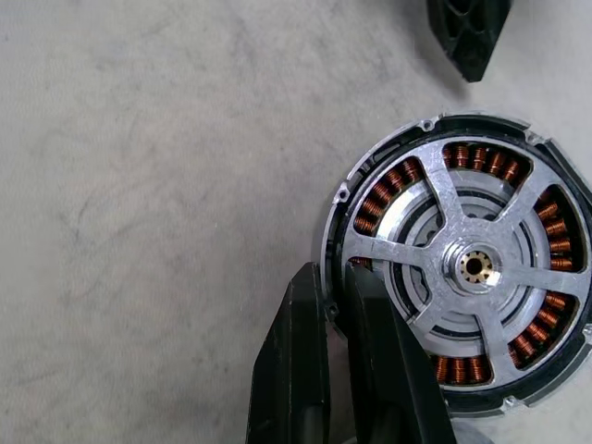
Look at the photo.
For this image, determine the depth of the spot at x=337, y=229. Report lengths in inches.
Approximately 4.0 in.
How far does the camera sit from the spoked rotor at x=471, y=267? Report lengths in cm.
I'd estimate 9.7 cm.
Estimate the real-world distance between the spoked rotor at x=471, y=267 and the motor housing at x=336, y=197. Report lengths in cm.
About 4.1 cm.
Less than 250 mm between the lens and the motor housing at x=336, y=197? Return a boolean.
true
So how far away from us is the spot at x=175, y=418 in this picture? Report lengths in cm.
Around 10.4 cm.
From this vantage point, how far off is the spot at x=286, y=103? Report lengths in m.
Roughly 0.132 m.
